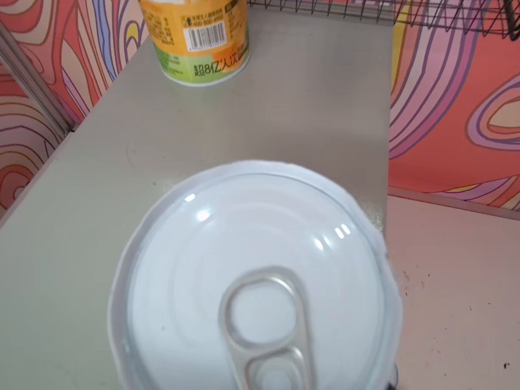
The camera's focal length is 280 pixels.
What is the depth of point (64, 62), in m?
0.608
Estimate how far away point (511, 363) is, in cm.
41.6
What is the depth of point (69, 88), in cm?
66.7
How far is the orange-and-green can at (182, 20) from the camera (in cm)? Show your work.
Physical size ~ 6.9 cm
Edge pixels: (146, 22), (247, 17)
Size in the image = sqrt((247 - 146)**2 + (22 - 17)**2) = 101 px
Distance from the camera = focal length * physical size / size in the image = 280 * 6.9 / 101 = 19.1 cm
